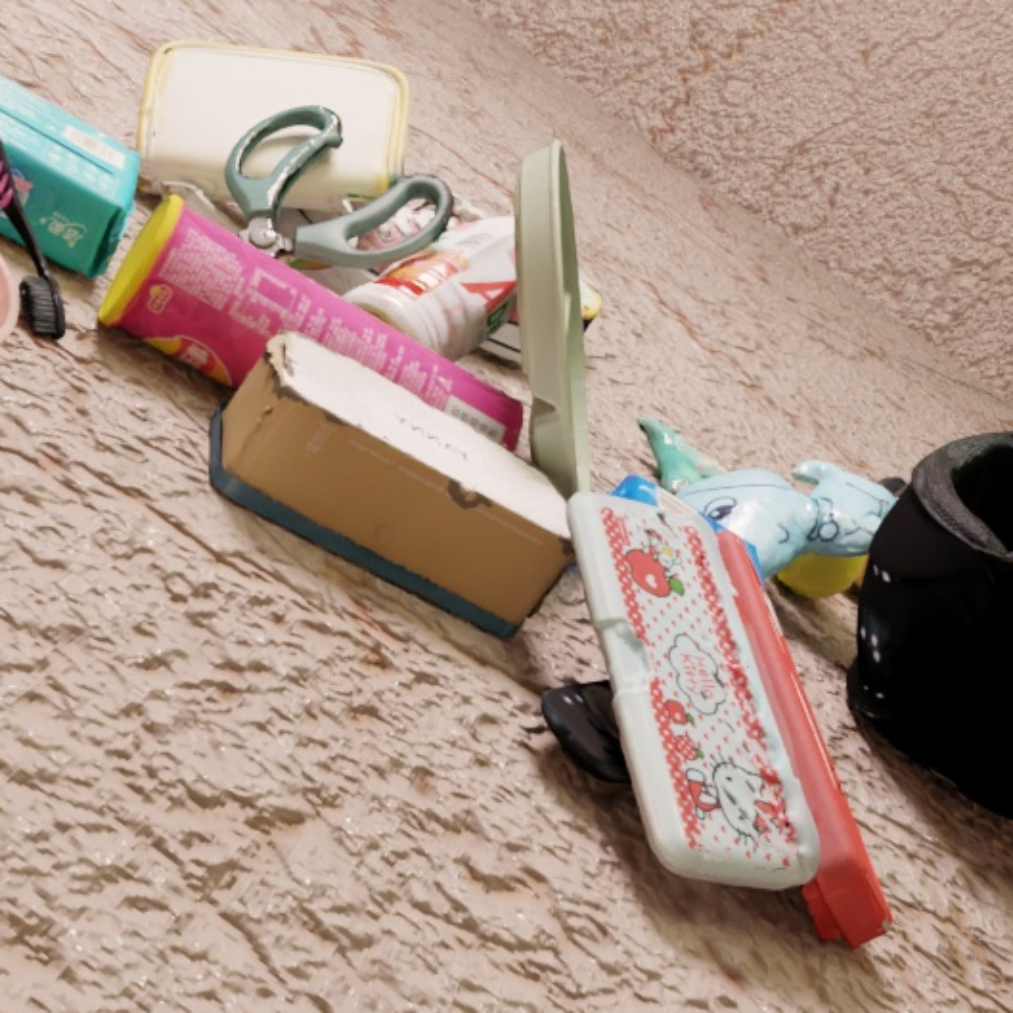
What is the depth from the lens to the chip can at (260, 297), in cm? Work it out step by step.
Opposite edges: (142, 225), (516, 450)
True size across the line of sight ~ 22.0 cm
Size in the image = sqrt((516 - 142)**2 + (450 - 225)**2) = 436 px
Focal length ~ 1760 px
Distance = focal length * true size / size in the image = 1760 * 22.0 / 436 = 88.8 cm
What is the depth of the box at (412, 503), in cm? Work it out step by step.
Opposite edges: (231, 395), (567, 568)
True size across the line of sight ~ 17.7 cm
Size in the image = sqrt((567 - 231)**2 + (568 - 395)**2) = 378 px
Distance = focal length * true size / size in the image = 1760 * 17.7 / 378 = 82.4 cm
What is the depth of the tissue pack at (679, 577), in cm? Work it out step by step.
Opposite edges: (629, 477), (629, 691)
True size across the line of sight ~ 11.8 cm
Size in the image = 691 - 477 = 214 px
Distance = focal length * true size / size in the image = 1760 * 11.8 / 214 = 97.0 cm
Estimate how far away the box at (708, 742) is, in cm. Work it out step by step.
Opposite edges: (651, 486), (829, 941)
True size across the line of sight ~ 21.9 cm
Size in the image = sqrt((829 - 651)**2 + (941 - 486)**2) = 489 px
Distance = focal length * true size / size in the image = 1760 * 21.9 / 489 = 78.8 cm
